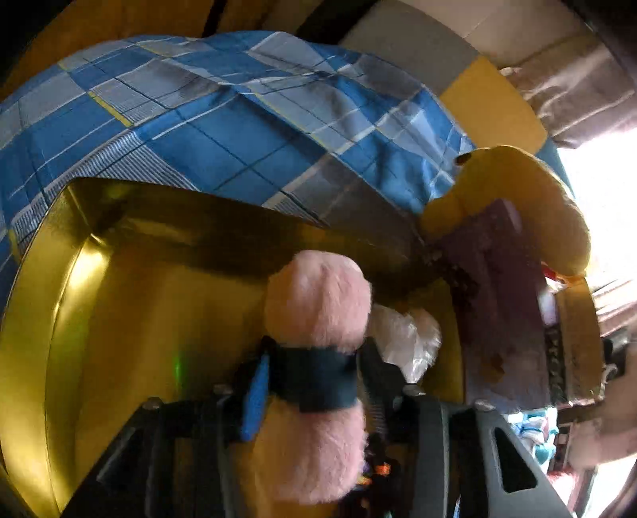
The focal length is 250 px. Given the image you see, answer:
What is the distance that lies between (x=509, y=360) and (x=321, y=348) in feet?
0.633

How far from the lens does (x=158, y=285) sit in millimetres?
131

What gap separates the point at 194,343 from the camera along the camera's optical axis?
0.424 feet

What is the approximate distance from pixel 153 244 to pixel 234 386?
0.112 metres

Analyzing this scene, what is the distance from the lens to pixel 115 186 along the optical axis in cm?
9.7

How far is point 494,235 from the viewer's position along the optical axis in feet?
0.486

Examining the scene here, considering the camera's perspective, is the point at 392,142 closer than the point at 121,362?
No

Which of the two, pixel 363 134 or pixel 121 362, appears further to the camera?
pixel 363 134

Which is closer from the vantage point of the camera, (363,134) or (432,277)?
(432,277)

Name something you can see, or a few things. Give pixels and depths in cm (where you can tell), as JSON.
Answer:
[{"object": "yellow plush", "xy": [530, 199]}, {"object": "blue checked bedspread", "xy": [223, 120], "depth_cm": 20.3}, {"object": "shiny gold box", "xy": [120, 319], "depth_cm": 11.4}, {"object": "pink plush", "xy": [319, 303], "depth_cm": 10.8}]

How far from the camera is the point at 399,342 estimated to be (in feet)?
0.423

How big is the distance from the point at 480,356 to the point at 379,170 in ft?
0.806

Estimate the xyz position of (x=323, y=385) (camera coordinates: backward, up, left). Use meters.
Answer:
(-0.095, -0.044, -0.003)

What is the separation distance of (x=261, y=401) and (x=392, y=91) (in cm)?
58.5

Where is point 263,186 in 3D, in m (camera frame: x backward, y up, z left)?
(-0.198, 0.079, 0.045)

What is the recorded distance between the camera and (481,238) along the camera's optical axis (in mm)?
160

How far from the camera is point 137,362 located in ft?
0.365

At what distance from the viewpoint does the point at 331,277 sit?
116mm
